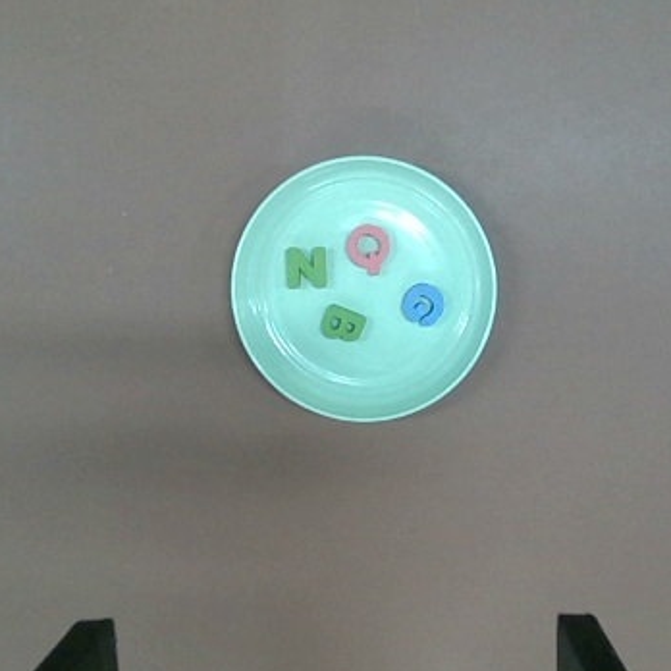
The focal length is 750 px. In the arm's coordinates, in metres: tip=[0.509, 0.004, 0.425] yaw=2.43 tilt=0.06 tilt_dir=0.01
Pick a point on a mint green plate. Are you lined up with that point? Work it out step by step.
Mint green plate: at (367, 326)
Going straight down, the gripper lands at: (391, 349)
Error right in the picture ≈ -0.018 m
Error up in the picture ≈ 0.018 m
Picture right, in the arm's axes = (cos(yaw), sin(yaw)) = (cos(2.43), sin(2.43)) = (-0.757, 0.653)
Picture up, in the arm's axes = (-sin(yaw), cos(yaw)) = (-0.653, -0.757)
Move = error right · picture right + error up · picture up = -0.018 · (-0.757, 0.653) + 0.018 · (-0.653, -0.757) = (0.002, -0.025) m
Goal = tip + move = (0.509, 0.004) + (0.002, -0.025) = (0.511, -0.021) m
Length of the move = √(0.002² + (-0.025)²) = 0.025 m
Lined up (within 0.02 m)? 0.025 ≥ 0.02, so no
